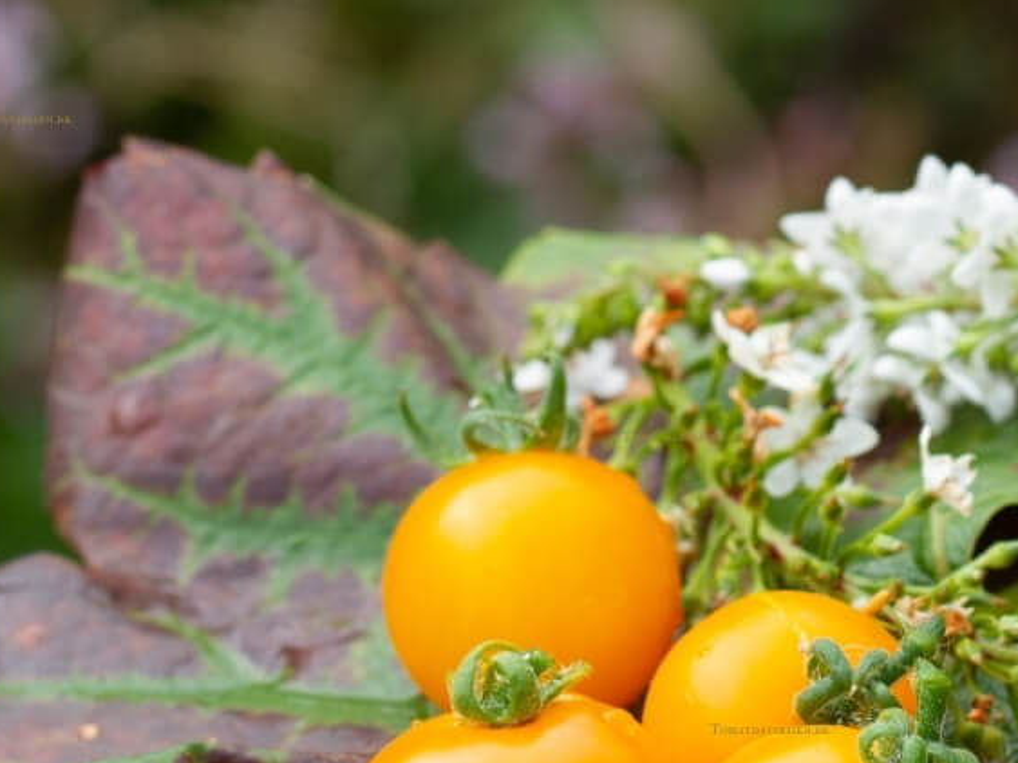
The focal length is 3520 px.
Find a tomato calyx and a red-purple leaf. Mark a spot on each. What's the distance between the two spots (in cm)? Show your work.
Tomato calyx: pixel (921, 747), depth ~ 30.3 cm
Red-purple leaf: pixel (254, 400), depth ~ 38.7 cm
Gap in the image plane ~ 7.6 cm
Depth gap = 38.7 - 30.3 = 8.4 cm
Distance = sqrt(gap in the image plane**2 + depth gap**2) = sqrt(7.6**2 + 8.4**2) = 11.3 cm
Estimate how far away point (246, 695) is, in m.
0.365
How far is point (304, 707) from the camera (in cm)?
36.3
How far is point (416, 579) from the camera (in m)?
0.340
